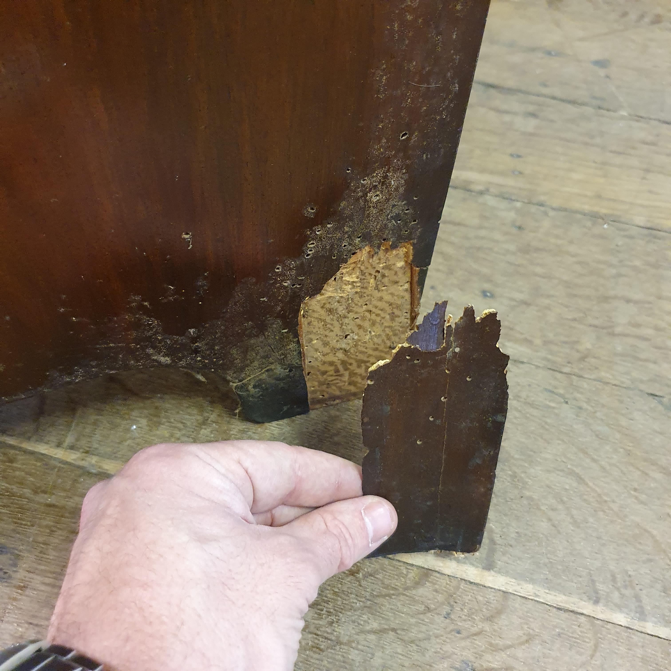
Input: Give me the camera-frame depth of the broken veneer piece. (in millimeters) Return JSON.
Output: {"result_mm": 382}
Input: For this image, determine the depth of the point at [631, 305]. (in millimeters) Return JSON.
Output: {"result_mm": 498}
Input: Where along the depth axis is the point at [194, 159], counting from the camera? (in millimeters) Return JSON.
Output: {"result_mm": 340}
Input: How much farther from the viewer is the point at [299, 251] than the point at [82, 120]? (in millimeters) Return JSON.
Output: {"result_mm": 57}
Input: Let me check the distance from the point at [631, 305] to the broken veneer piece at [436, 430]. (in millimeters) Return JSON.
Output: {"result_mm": 172}
